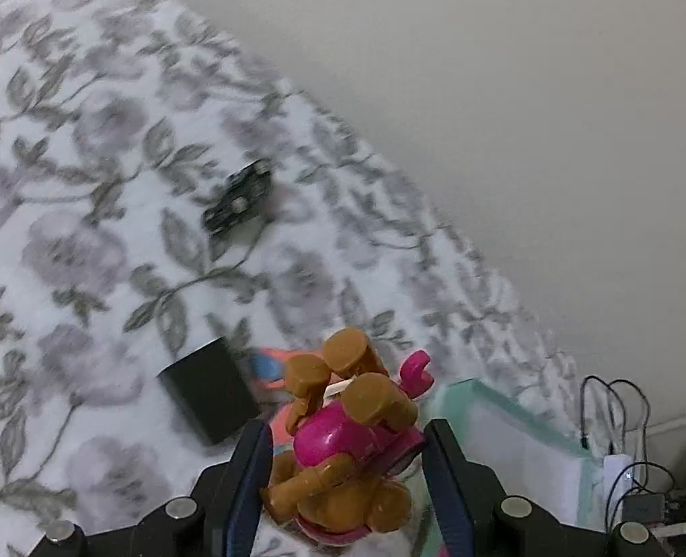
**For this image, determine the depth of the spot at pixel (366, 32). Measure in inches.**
14.9 inches.

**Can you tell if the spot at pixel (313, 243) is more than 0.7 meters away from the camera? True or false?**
False.

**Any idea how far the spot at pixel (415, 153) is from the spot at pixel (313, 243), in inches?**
7.6 inches.

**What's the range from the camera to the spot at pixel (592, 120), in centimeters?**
34.2 centimeters.

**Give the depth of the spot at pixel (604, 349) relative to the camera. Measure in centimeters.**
50.9 centimeters.

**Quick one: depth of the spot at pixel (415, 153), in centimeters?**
44.3 centimeters.

